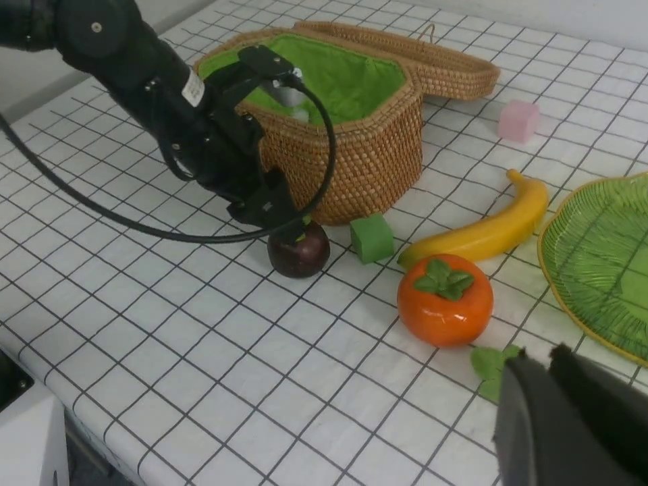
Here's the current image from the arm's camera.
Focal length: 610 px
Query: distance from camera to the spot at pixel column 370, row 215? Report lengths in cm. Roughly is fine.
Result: 67 cm
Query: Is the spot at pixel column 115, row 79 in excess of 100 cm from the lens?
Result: No
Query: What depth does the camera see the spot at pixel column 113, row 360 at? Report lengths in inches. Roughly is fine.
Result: 23 in
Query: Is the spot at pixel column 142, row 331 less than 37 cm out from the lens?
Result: No
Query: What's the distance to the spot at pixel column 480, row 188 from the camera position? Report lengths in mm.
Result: 695 mm
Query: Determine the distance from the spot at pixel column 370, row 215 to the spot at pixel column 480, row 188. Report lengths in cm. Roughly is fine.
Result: 13 cm
